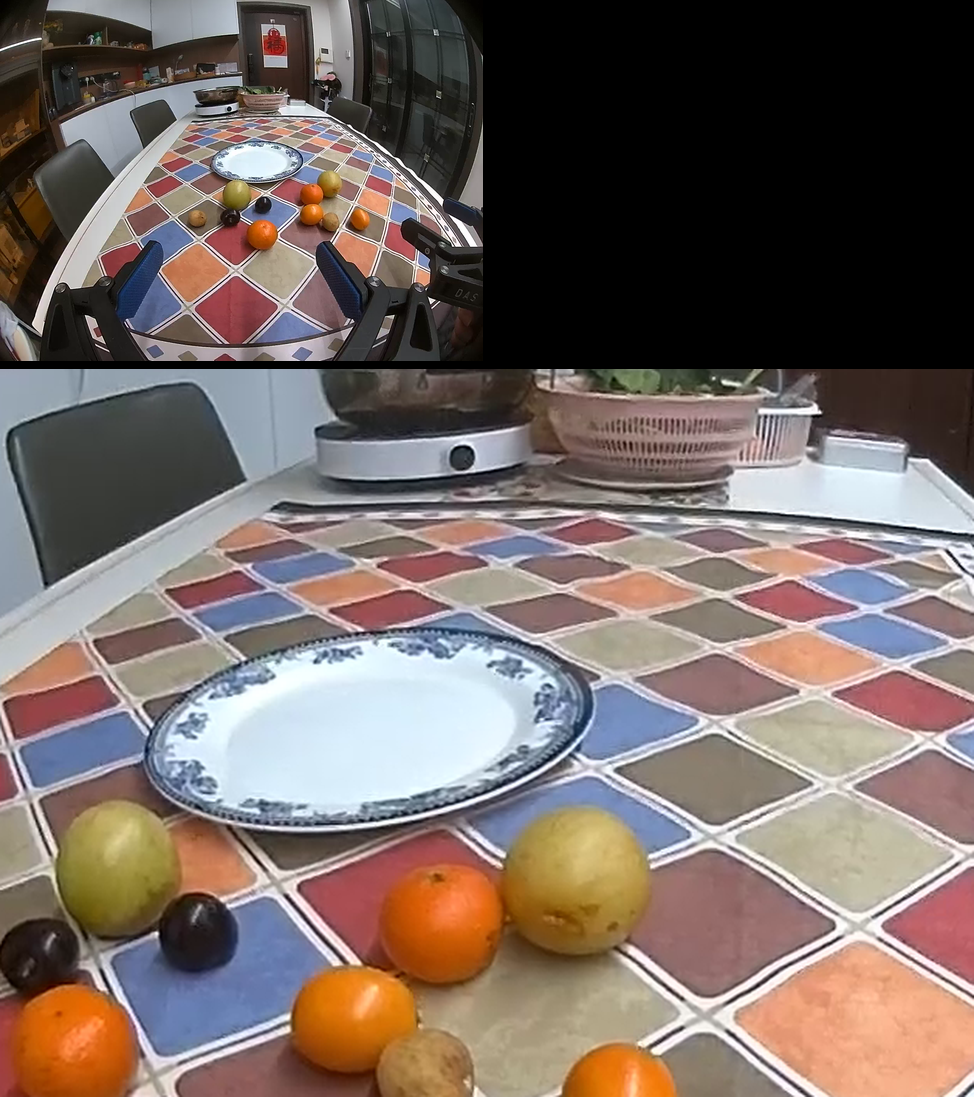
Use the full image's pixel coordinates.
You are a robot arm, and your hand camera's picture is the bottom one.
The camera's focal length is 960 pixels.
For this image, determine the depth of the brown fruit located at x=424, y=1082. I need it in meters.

Looks like 0.242 meters.

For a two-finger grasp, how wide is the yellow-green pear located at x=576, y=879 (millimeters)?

Just about 47 millimeters.

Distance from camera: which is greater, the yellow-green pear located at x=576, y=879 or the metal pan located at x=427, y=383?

The metal pan, by depth.

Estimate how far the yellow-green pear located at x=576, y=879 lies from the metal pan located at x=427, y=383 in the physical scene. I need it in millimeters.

The distance is about 784 millimeters.

